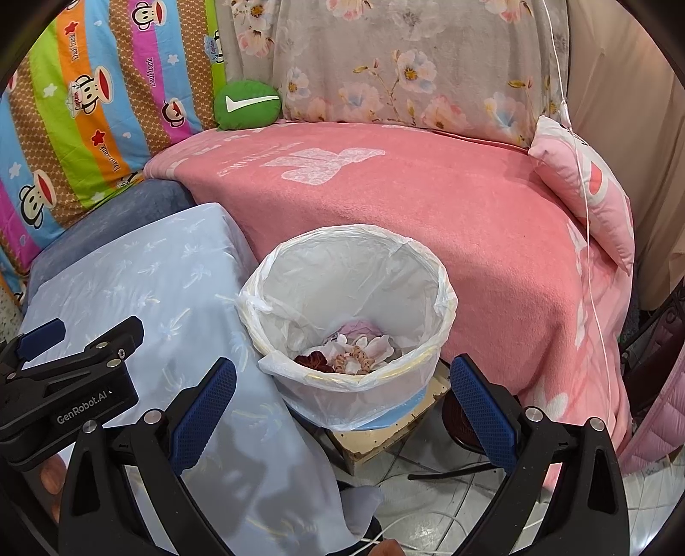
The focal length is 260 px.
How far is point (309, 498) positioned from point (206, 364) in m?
0.165

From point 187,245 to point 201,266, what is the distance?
8.9 centimetres

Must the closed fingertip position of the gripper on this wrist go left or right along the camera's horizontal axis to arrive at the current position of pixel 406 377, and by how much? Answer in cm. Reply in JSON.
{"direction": "right", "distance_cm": 5.6}

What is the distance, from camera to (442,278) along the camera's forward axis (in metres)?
0.302

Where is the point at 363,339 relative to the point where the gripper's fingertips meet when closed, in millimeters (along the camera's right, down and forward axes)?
(32, 54, 326)

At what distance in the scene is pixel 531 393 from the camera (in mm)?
313

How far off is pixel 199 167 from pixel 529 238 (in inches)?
32.53

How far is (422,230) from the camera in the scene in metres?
0.348

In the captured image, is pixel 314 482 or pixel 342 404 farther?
pixel 342 404

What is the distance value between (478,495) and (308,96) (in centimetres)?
172.8

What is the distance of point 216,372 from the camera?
0.087m

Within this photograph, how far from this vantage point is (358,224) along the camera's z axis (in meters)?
0.397

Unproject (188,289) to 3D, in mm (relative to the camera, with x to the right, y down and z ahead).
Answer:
(-215, 3, 323)

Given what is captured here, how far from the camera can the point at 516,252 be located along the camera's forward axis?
0.996ft

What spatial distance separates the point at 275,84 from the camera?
3.345ft

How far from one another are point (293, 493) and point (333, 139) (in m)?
0.818

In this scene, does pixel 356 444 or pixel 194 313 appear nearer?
pixel 194 313

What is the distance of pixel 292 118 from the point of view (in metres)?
1.106

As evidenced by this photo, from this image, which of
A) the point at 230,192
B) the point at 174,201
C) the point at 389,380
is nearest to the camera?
the point at 389,380

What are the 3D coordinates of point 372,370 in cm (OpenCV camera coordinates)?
(4.6, 13.4, 41.8)

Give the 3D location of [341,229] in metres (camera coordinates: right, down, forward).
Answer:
(-0.004, -0.084, 0.381)

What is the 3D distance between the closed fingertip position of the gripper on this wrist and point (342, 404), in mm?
139

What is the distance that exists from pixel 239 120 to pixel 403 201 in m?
1.098

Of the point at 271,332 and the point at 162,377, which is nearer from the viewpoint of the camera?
the point at 162,377

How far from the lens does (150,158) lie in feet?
2.804

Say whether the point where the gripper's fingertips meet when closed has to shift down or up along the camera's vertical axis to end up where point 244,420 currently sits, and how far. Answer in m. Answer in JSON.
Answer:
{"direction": "down", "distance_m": 0.079}

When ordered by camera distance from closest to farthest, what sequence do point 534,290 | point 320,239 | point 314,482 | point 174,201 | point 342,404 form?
point 314,482, point 342,404, point 534,290, point 320,239, point 174,201
